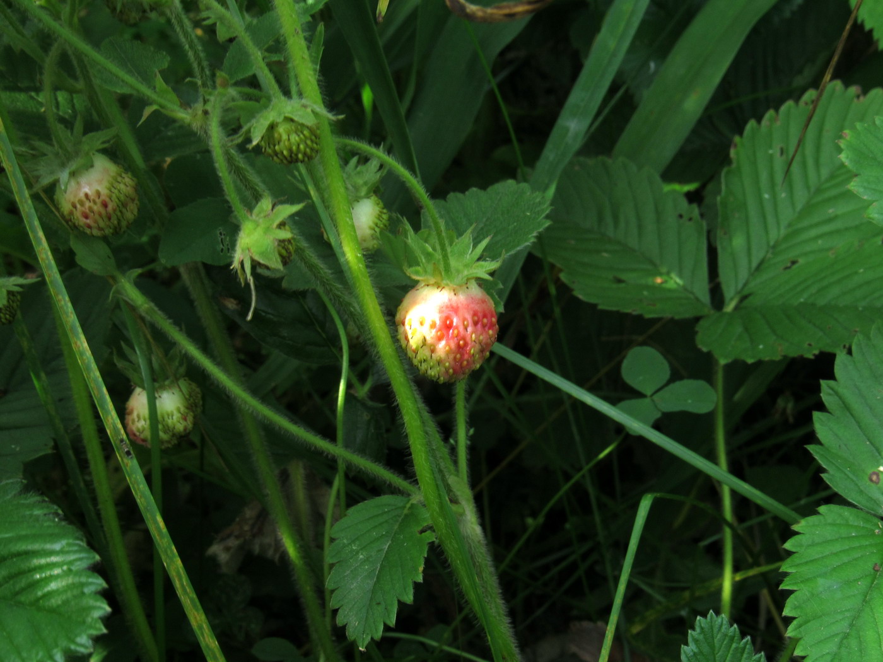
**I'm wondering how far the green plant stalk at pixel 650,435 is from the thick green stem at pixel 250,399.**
5.4 cm.

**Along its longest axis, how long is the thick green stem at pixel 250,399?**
4.7 cm.

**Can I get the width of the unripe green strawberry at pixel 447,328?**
1.2 cm.

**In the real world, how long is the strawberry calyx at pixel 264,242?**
1.4 cm.

